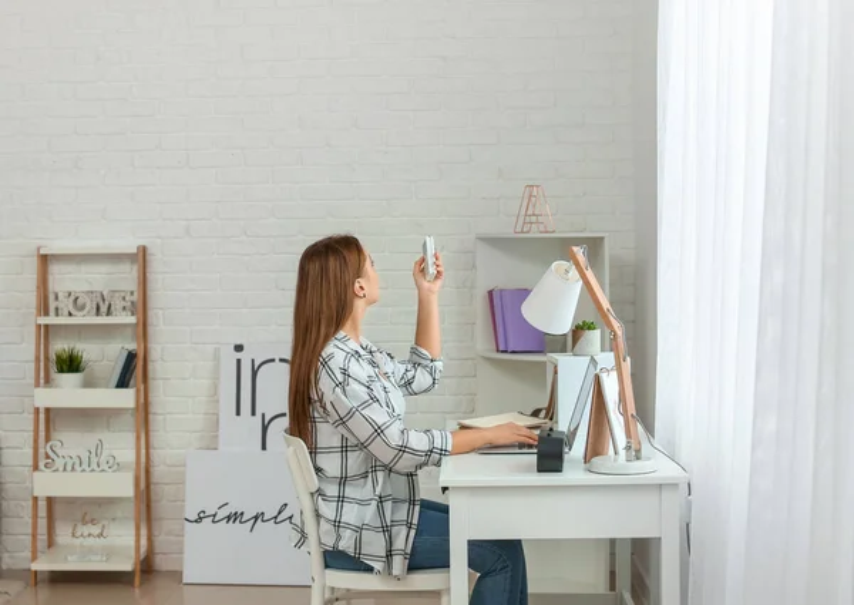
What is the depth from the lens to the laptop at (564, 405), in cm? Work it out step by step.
Opposite edges: (486, 452), (611, 354)
Actual size across the line of sight ≈ 42.2 cm
Size in the image = √((611 - 486)² + (452 - 354)²) = 159 px
Focal length ≈ 1040 px
Depth = focal length × actual size / size in the image = 1040 × 42.2 / 159 = 276.0 cm
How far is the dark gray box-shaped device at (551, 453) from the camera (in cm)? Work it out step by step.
Opposite edges: (551, 428), (551, 472)
Actual size across the line of sight ≈ 11.0 cm
Size in the image = 472 - 428 = 44 px
Depth = focal length × actual size / size in the image = 1040 × 11.0 / 44 = 260.0 cm
